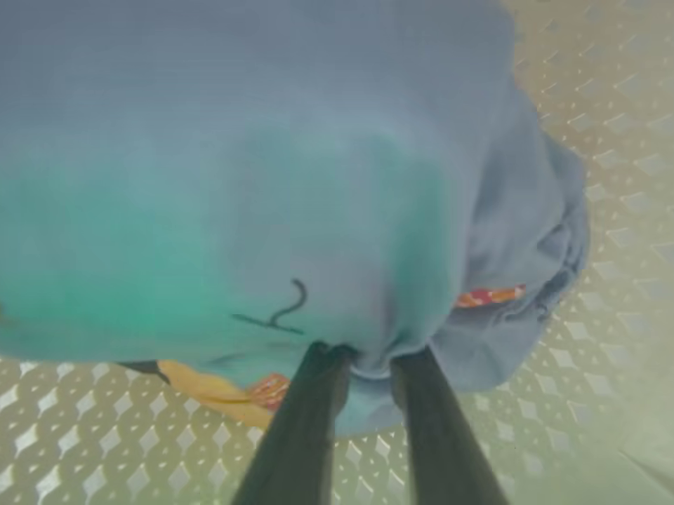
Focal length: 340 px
**Question:** I need to know: is the surface at (587, 24) over 30 cm from the camera? Answer in JSON.
**Answer:** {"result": false}

**Question:** Depth of the surface at (597, 54) from the viewer (cm)? Answer in JSON.
**Answer:** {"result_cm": 19.4}

**Question:** Has the surface at (668, 52) got more than 10 cm of space between it and the camera? Answer in JSON.
**Answer:** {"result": true}

**Question:** distance the surface at (632, 20) and the surface at (597, 54)
Use cm. Answer in JSON.
**Answer:** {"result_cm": 3.2}

**Question:** I'd like the distance from the camera to the surface at (566, 92). Use cm. Answer in JSON.
**Answer:** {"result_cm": 19.8}

**Question:** Need depth of the surface at (618, 132) from the camera. Use cm. Answer in JSON.
**Answer:** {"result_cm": 21.4}

**Question:** Guess how far the surface at (632, 20) is from the lens. Use cm. Answer in JSON.
**Answer:** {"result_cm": 19.2}

**Question:** What is the depth value of the surface at (533, 57) (cm)? Answer in JSON.
**Answer:** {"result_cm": 19.0}

